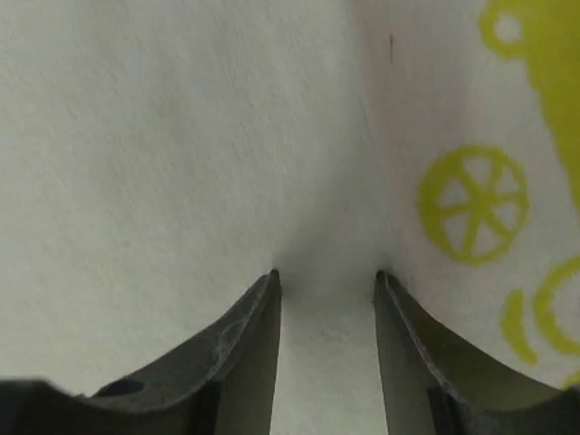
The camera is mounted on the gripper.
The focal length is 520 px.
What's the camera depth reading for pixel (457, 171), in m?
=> The camera is 0.138 m from pixel (457, 171).
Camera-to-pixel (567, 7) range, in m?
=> Roughly 0.121 m from the viewpoint.
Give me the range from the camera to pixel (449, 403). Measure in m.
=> 0.063 m or so.
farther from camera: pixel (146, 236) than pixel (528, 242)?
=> yep
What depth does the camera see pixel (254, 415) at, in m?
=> Approximately 0.102 m.
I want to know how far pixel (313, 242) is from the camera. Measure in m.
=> 0.151 m or so.
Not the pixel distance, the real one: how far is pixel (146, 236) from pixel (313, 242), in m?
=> Estimated: 0.051 m.
